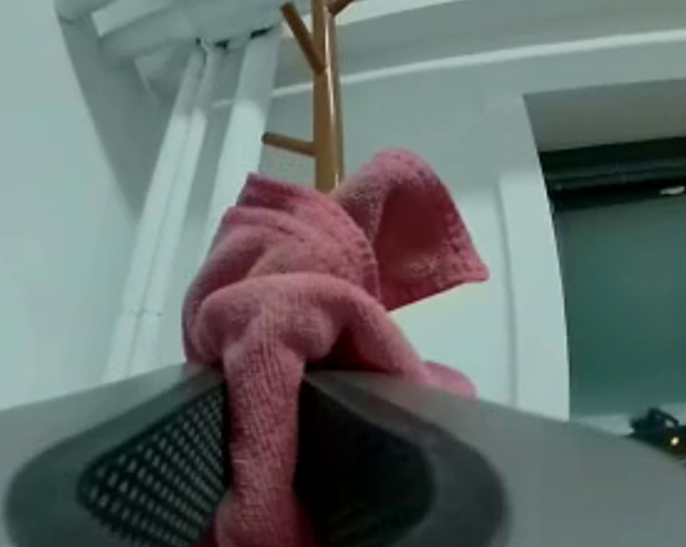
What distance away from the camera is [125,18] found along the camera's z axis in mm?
841

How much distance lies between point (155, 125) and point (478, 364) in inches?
43.79

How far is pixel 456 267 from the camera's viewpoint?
13.1cm

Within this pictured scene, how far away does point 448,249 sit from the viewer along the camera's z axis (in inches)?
5.13

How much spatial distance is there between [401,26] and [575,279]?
30.17 inches

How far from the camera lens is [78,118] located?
29.71 inches

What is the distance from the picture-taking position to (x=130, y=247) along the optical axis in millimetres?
984

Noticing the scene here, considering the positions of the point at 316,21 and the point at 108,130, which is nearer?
the point at 316,21

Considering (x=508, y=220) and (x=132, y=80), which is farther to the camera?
(x=132, y=80)

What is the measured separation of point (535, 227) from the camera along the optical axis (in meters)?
0.713

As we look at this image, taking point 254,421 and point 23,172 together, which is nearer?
point 254,421

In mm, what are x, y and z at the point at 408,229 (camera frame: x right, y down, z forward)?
(22, -14, 126)

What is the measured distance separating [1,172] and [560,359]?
1159mm

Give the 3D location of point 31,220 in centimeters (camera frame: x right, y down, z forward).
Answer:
(-70.2, -8.9, 66.7)

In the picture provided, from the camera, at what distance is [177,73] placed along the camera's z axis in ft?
3.157

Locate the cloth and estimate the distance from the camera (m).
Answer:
[301,346], 0.101 m

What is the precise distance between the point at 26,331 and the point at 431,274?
927mm

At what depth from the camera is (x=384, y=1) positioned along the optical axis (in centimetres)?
78.1
